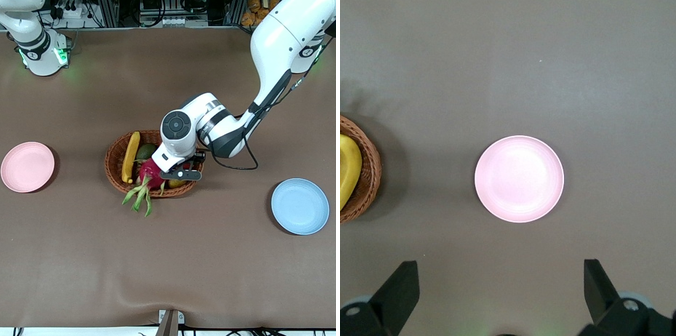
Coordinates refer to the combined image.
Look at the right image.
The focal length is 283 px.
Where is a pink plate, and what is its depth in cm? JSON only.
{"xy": [519, 179], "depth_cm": 63.8}
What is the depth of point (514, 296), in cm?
69.3
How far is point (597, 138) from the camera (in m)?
0.628
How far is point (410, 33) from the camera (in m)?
0.599
